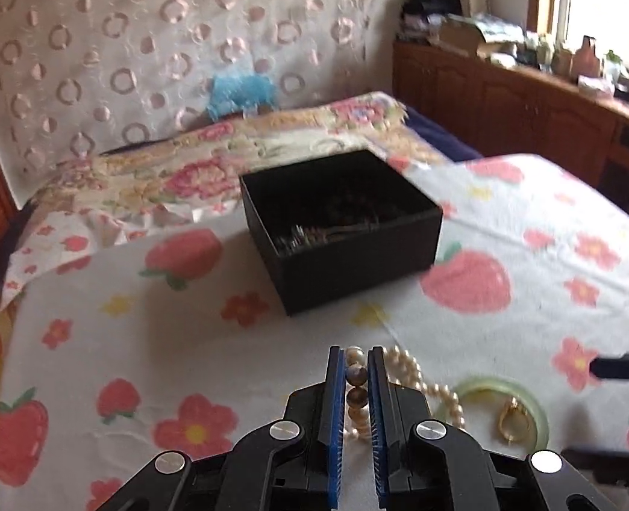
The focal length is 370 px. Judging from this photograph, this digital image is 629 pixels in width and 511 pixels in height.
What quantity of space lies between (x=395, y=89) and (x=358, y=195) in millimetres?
2154

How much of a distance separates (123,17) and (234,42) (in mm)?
654

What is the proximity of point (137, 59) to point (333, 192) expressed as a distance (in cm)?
185.9

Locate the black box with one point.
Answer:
(343,227)

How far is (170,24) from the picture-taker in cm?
156.9

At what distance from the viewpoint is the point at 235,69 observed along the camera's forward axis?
1.868 meters

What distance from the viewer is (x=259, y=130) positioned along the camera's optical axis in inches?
51.59

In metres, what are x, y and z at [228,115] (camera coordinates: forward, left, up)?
(1.795, 0.460, 0.721)

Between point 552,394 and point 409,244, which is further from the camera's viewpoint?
point 409,244

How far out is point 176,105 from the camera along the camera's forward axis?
1846 mm

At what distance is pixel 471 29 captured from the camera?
4.623ft

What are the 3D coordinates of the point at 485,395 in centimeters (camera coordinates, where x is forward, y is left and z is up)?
(19.9, -10.4, -8.7)

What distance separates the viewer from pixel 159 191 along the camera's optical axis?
1.036 metres

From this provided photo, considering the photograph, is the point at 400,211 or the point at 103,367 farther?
the point at 400,211

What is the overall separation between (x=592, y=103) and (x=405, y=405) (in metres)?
1.447

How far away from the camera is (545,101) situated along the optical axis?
118.7 cm

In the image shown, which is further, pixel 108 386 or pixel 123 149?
pixel 123 149

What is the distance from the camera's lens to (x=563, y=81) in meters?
1.197
